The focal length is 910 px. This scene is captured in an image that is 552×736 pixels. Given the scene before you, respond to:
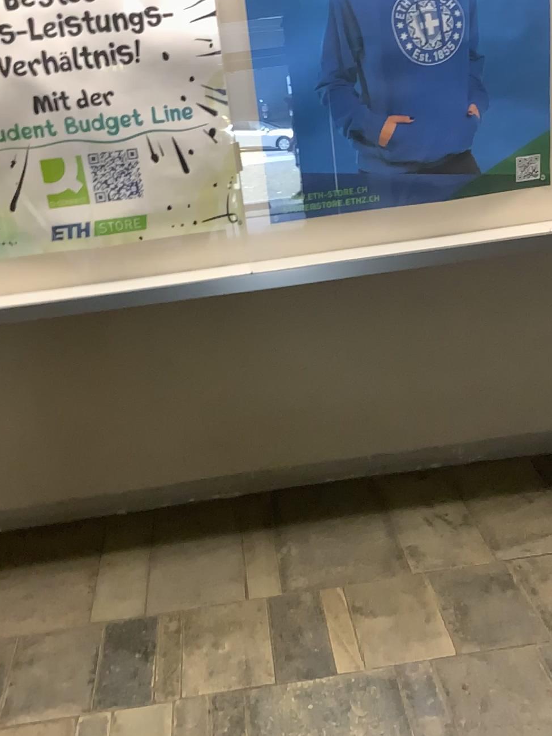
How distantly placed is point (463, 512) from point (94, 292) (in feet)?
4.15

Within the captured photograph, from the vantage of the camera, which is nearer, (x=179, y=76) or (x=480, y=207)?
(x=179, y=76)

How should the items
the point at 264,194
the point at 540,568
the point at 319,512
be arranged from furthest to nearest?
the point at 319,512
the point at 264,194
the point at 540,568

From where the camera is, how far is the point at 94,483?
2.94 metres

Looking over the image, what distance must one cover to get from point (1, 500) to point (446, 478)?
1.43 m

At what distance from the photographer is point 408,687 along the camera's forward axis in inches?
82.6

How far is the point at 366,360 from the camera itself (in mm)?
2863

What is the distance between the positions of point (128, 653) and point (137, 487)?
716mm

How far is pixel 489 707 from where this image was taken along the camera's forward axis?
201 cm

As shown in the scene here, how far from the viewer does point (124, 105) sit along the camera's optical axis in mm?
2479

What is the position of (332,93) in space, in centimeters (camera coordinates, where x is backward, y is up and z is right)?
(-251, 78, 16)

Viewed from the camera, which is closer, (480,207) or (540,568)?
(540,568)

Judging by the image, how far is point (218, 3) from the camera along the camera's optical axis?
241 cm

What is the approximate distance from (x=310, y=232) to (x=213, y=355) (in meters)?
0.49

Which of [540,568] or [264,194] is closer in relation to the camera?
[540,568]

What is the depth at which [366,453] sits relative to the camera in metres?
2.98

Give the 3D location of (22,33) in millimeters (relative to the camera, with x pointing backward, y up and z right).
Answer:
(-2387, 897, -680)

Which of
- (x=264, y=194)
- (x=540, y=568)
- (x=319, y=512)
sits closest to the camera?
(x=540, y=568)

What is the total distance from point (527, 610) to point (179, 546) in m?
1.03

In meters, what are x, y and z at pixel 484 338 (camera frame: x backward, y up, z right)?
(-2.87, 0.09, 0.66)

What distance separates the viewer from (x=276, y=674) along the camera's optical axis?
2192 millimetres

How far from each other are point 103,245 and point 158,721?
1.29 metres

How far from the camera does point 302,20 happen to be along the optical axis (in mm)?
2439
